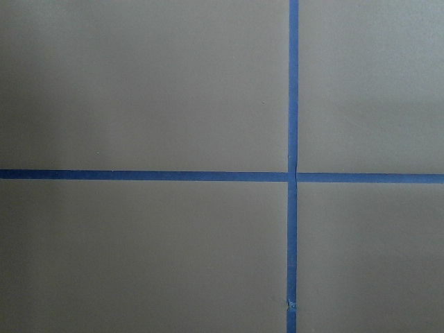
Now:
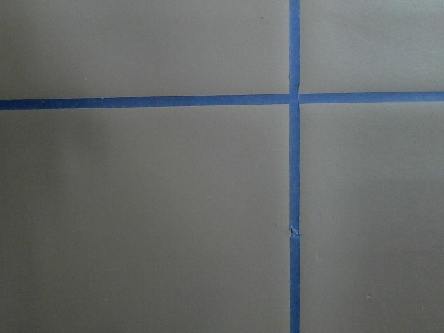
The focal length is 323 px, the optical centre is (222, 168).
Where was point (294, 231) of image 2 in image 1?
[291, 304]
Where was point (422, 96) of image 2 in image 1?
[414, 178]
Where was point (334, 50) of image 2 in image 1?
[330, 134]
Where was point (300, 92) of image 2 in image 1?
[298, 171]
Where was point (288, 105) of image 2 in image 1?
[286, 183]
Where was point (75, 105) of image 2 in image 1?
[86, 176]
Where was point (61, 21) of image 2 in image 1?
[78, 99]
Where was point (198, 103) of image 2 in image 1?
[202, 178]
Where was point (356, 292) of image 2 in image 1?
out of view
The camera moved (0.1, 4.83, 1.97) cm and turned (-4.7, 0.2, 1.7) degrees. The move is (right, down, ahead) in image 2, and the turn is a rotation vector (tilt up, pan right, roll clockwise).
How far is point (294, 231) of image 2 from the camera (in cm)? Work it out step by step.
In image 1: (291, 304)
Lens distortion: small
Without the rotation = (291, 304) rotated by (4.7, -0.2, -1.7) degrees = (291, 272)
Disparity in y = 272 − 231 = 41 px
Pixels from centre = 272 − 168 = 104 px
Depth = (focal length × move down − pixels from centre × move ahead) / disparity = (323 × 4.83 − 104 × 1.97) / 41 = (1560.09 − 204.88) / 41 = 1355.21 / 41 = 33.1 cm
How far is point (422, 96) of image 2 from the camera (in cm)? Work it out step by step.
In image 1: (414, 178)
Lens distortion: small
Without the rotation = (414, 178) rotated by (4.7, -0.2, -1.7) degrees = (413, 146)
Disparity in y = 146 − 96 = 50 px
Pixels from centre = 146 − 168 = -22 px
Depth = (focal length × move down − pixels from centre × move ahead) / disparity = (323 × 4.83 − (-22) × 1.97) / 50 = (1560.09 − (-43.34)) / 50 = 1603.43 / 50 = 32.1 cm
